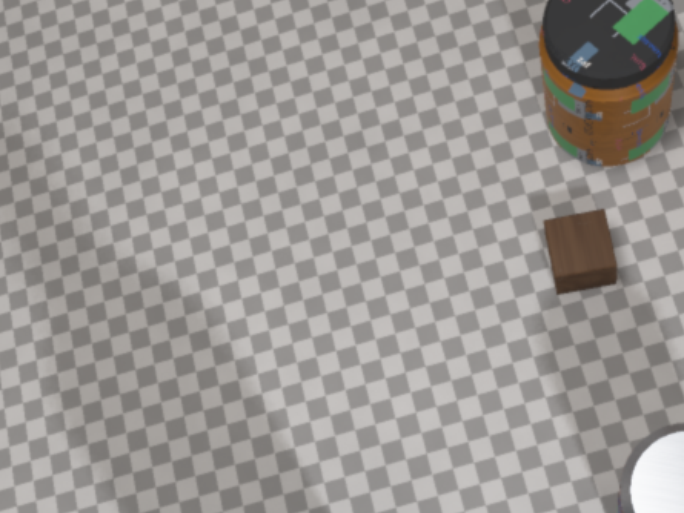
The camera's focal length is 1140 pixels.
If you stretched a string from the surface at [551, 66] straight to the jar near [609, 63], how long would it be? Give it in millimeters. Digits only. 33
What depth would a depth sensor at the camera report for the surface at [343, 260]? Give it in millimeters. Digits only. 617
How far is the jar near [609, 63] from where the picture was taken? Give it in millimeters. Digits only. 509
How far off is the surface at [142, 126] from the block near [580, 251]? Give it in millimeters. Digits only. 269
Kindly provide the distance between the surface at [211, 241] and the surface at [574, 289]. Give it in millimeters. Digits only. 201
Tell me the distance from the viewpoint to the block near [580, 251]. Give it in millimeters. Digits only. 559
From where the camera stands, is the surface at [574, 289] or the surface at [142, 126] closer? surface at [574, 289]
